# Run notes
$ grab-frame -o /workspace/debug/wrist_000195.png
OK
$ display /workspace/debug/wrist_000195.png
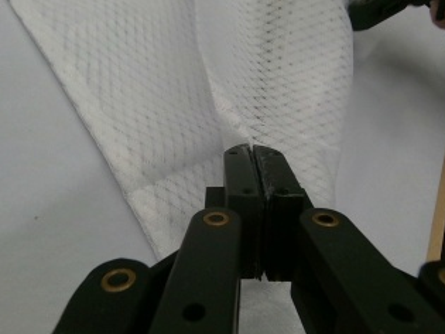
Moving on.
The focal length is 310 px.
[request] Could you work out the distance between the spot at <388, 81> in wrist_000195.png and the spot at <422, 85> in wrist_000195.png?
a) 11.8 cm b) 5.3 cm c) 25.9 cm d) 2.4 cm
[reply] b
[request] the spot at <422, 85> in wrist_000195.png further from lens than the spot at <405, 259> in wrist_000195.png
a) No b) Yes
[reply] b
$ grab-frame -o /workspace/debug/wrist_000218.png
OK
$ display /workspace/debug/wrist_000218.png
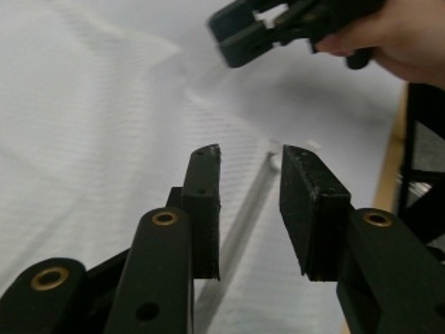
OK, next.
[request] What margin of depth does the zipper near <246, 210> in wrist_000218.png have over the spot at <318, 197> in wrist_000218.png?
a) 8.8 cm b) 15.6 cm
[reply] b
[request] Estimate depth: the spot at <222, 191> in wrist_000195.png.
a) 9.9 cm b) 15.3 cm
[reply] a
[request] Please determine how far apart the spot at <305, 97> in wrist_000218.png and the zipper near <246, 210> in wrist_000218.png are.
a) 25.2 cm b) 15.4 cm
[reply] b
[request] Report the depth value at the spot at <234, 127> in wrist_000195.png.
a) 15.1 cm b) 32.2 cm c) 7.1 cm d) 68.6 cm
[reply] a
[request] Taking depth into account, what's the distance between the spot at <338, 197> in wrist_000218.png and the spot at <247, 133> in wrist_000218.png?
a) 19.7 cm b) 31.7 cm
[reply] a
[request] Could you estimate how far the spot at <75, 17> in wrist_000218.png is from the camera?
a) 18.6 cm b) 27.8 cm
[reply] b
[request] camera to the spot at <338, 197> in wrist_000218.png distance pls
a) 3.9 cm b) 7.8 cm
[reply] b
